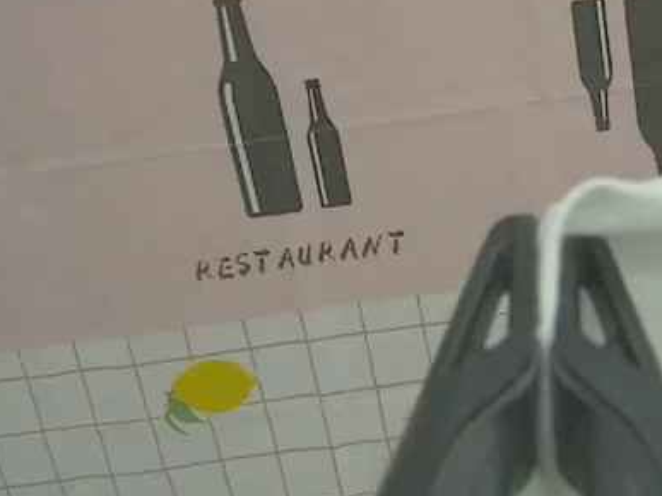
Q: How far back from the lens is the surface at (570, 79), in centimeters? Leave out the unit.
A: 61.2
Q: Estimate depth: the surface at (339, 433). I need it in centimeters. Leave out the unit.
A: 74.2
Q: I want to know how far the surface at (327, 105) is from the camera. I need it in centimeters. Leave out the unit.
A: 65.4
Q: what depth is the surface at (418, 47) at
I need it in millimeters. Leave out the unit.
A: 627
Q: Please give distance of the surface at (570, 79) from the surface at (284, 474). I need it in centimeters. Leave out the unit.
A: 41.8
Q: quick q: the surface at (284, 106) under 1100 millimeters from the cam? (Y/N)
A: Y
